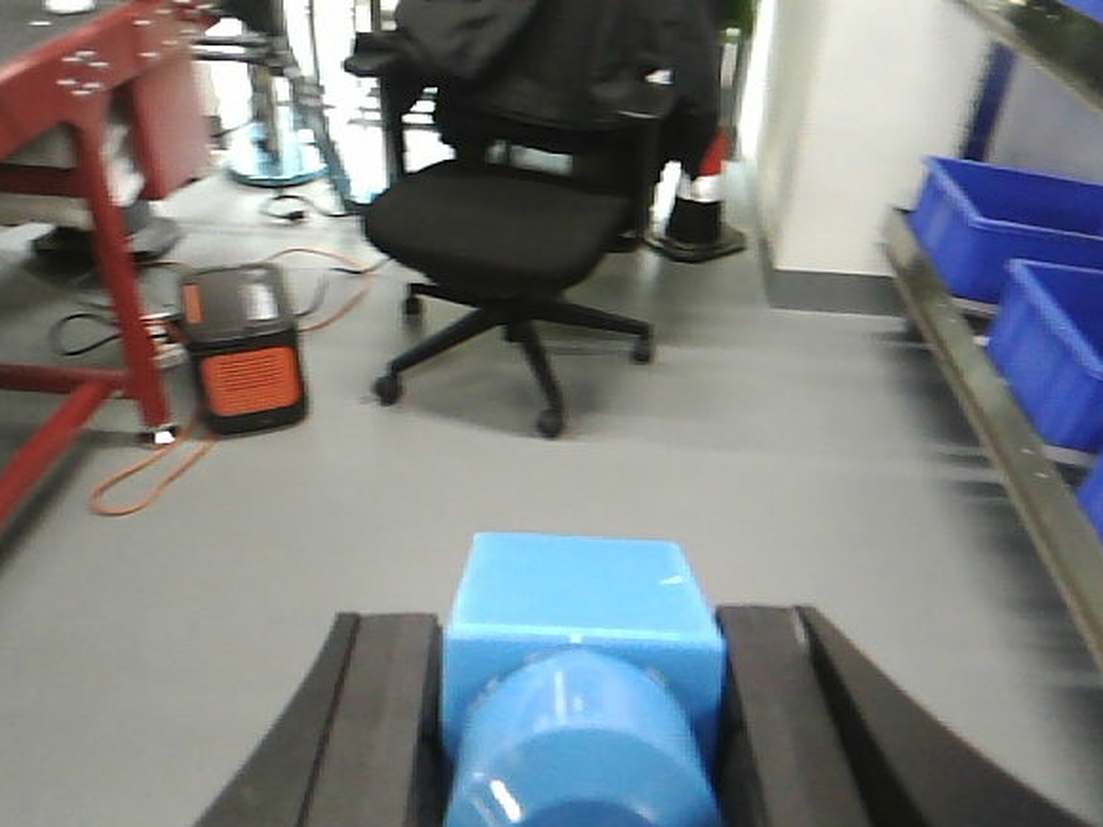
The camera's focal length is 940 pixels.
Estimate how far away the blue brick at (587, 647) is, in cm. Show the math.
Physical size ≈ 3.0 cm
Edge pixels: (445, 644), (722, 650)
Size in pixels = sqrt((722 - 445)^2 + (650 - 644)^2) = 277 px
Depth = focal length * physical size / size in pixels = 940 * 3.0 / 277 = 10.2 cm
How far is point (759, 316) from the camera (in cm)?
241.9
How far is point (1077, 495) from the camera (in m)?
1.33
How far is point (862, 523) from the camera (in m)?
1.80
